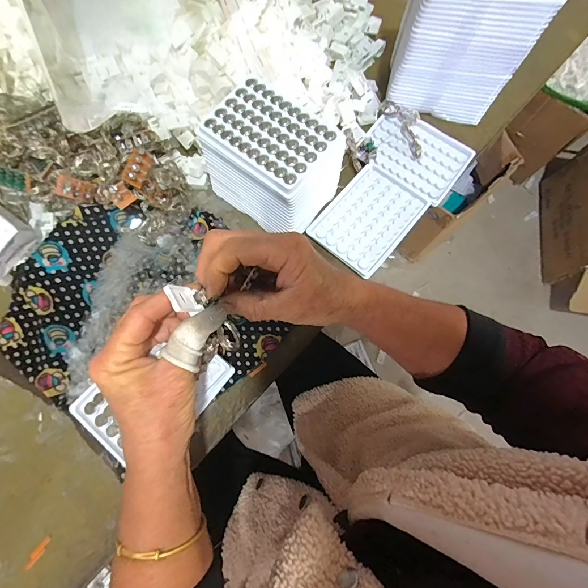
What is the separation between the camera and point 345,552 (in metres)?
0.257

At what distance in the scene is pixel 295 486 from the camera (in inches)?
16.67

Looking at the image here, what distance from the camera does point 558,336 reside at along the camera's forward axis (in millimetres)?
1069

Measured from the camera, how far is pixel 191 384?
0.799 feet

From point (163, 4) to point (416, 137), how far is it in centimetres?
33.5

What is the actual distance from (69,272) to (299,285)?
0.281 meters

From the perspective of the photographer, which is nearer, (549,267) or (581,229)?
(581,229)

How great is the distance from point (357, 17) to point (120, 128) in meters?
0.374

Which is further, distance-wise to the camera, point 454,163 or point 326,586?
point 454,163

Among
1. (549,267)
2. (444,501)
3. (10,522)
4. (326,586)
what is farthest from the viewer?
(549,267)

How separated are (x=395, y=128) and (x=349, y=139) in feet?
0.237

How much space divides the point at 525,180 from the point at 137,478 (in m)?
1.449

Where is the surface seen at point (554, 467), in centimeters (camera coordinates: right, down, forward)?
(15.6, 10.3, 20.4)

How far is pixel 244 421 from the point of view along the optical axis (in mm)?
927

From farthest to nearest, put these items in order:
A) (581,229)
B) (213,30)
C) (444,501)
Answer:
(581,229)
(213,30)
(444,501)

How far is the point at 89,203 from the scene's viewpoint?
0.376 metres

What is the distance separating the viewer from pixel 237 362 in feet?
1.238

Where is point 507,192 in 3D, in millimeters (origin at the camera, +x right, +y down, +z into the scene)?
(762, -362, 1215)

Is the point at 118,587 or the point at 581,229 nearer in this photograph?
the point at 118,587

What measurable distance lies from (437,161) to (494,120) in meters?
0.119

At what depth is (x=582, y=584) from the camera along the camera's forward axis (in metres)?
0.147

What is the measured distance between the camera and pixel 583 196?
101.3 cm

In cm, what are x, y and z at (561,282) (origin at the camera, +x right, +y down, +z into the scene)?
(81.7, -3.4, 104.4)
